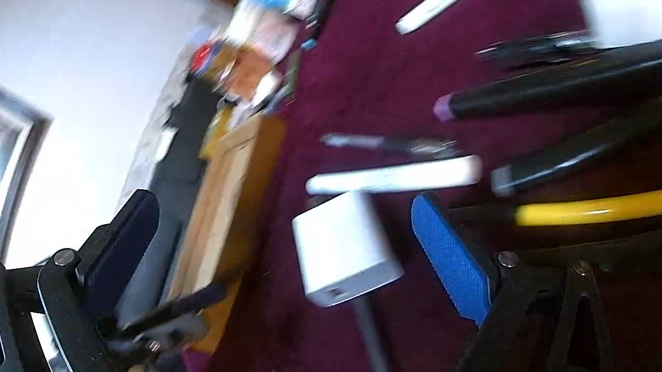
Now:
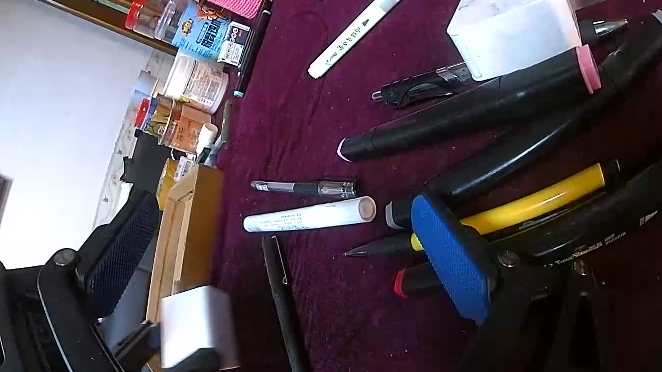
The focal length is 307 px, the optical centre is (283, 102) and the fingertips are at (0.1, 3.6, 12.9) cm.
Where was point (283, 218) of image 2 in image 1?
[360, 177]
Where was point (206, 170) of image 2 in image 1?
[267, 120]
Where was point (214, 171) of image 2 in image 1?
[275, 121]
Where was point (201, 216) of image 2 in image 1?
[257, 168]
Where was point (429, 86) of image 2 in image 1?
[545, 49]
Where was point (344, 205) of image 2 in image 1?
[441, 166]
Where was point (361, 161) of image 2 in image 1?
[463, 120]
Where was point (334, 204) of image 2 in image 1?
[428, 164]
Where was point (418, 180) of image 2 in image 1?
[533, 145]
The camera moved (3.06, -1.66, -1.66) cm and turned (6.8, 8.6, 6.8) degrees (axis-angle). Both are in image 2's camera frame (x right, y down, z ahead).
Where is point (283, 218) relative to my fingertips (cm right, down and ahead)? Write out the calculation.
Match in image 1: (360, 177)
Lens distortion: too large to triangulate
Depth ≈ 20.4 cm
Right of the camera ≈ 0.0 cm
Down from the camera ≈ 8.1 cm
Offset = (right, down, depth) - fingertips = (0.0, 8.1, 20.4) - (0.1, 3.6, 12.9) = (-0.1, 4.5, 7.5) cm
Would closing now pinch that exact spot? no
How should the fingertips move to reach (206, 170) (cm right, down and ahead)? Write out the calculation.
Match in image 1: (267, 120)
Lens distortion: too large to triangulate
Depth ≈ 37.3 cm
Right of the camera ≈ -9.7 cm
Down from the camera ≈ 8.7 cm
Offset = (right, down, depth) - fingertips = (-9.7, 8.7, 37.3) - (0.1, 3.6, 12.9) = (-9.8, 5.1, 24.4) cm
Would closing now pinch that exact spot? no
